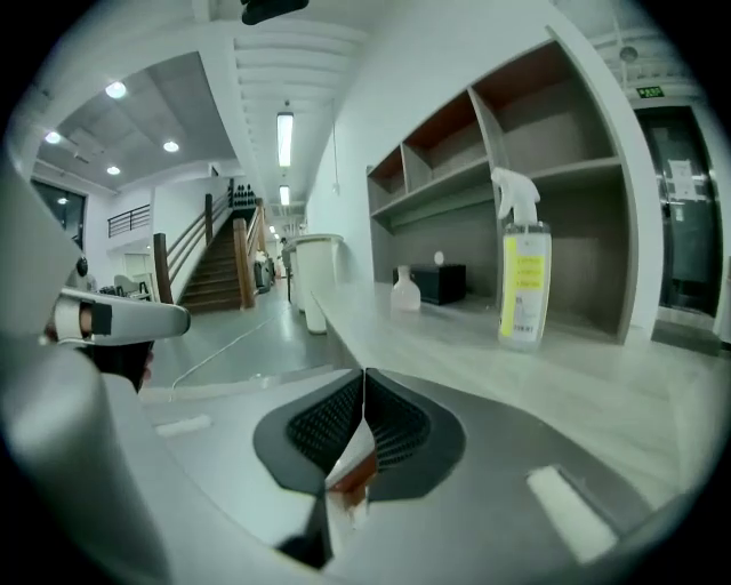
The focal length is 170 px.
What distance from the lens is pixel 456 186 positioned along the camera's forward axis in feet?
1.417

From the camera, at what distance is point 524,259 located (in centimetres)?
16.3

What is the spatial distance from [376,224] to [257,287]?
3.091m

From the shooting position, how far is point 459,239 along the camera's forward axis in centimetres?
51.9

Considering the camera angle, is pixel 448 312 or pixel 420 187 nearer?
pixel 448 312

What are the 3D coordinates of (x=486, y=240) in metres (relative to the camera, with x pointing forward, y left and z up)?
(0.436, -0.346, 0.140)

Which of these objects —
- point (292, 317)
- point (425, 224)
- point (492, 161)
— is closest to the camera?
point (492, 161)

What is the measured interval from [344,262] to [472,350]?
1604mm

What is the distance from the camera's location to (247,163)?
82.15 inches

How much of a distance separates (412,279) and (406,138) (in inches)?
19.49

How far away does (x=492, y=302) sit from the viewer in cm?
39.2

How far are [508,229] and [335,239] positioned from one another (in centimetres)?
126.5

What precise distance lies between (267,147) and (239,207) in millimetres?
3408

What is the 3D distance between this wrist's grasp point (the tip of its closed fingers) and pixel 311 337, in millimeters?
1255

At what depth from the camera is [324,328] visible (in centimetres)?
125.3

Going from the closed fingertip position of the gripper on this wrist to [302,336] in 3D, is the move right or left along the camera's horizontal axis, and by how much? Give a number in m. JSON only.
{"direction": "left", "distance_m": 0.494}

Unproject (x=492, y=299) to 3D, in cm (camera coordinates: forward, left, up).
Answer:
(41.3, -34.6, -3.1)

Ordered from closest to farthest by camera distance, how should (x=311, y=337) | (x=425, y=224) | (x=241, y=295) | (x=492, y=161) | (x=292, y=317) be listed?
(x=492, y=161)
(x=425, y=224)
(x=311, y=337)
(x=292, y=317)
(x=241, y=295)

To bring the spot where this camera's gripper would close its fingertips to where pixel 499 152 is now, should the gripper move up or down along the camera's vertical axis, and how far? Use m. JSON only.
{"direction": "up", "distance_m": 0.362}

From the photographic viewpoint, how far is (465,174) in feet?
1.156

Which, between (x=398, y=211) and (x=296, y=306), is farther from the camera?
(x=296, y=306)

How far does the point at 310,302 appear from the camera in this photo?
50.14 inches

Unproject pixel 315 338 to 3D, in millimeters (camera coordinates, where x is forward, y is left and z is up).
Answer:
(1233, 381, -375)

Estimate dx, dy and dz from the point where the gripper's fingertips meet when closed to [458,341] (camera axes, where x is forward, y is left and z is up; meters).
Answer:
(0.127, -0.144, -0.025)

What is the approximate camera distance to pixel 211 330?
130.2 centimetres

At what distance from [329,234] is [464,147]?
3.148ft

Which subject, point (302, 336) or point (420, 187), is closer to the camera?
point (420, 187)
